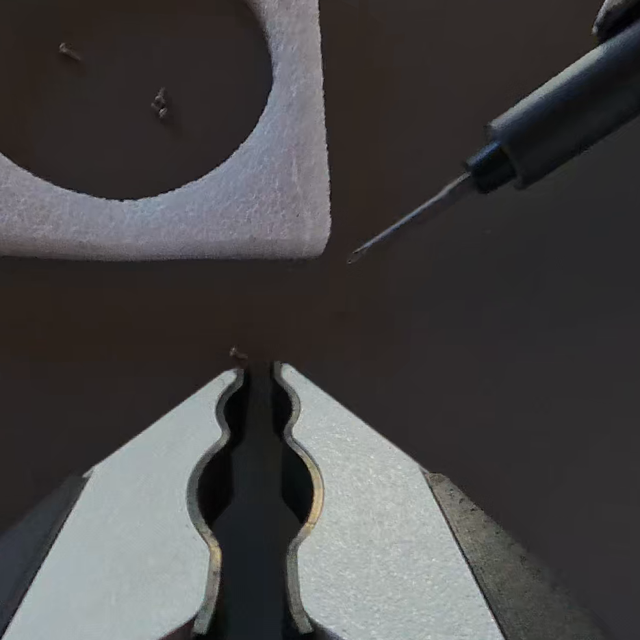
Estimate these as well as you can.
- In terms of distance from the camera, by what margin does the tiny loose screw at pixel (235,352) exceed the screwdriver at pixel (567,120)?
- 0.030 m
- Camera-to-surface at (354,20) range?
- 0.200 m
- What distance is the surface at (78,142) from the camera at?
- 0.165 m
- Could you estimate how far the surface at (109,604) is from the camera?
- 0.065 m
- Who's closer to the camera, the surface at (347,237) or the surface at (72,194)?
- The surface at (72,194)
